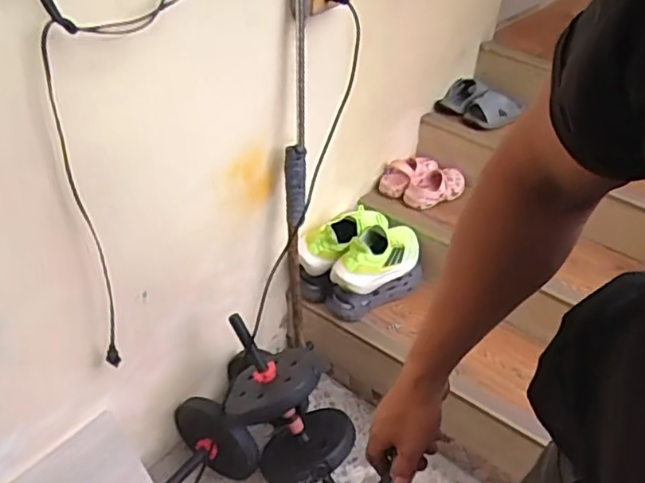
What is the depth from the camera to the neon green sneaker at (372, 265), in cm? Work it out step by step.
Opposite edges: (331, 280), (417, 237)
True span across the line of sight ≈ 22.9 cm
Span in pixels = √((417 - 331)² + (280 - 237)²) = 96 px
Focal length ≈ 630 px
Depth = focal length × true span / span in pixels = 630 × 22.9 / 96 = 150.3 cm
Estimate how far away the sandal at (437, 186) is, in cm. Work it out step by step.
Opposite edges: (402, 199), (464, 176)
True span across the line of sight ≈ 18.2 cm
Span in pixels = √((464 - 402)² + (199 - 176)²) = 66 px
Depth = focal length × true span / span in pixels = 630 × 18.2 / 66 = 173.7 cm
